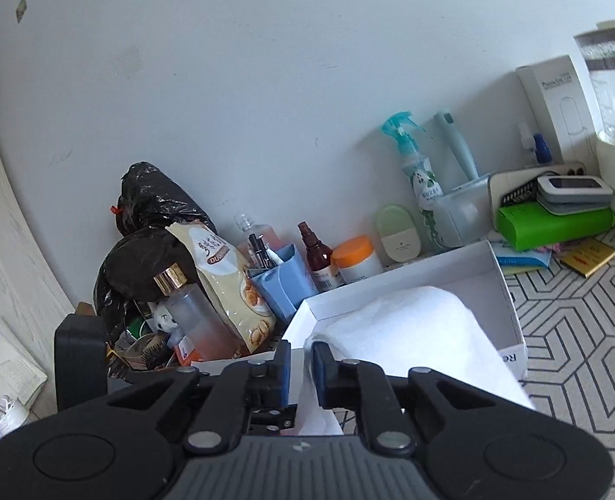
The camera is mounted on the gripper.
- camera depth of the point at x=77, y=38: 509 mm
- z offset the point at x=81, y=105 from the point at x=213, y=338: 165 mm
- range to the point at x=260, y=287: 447 mm
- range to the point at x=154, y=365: 444 mm
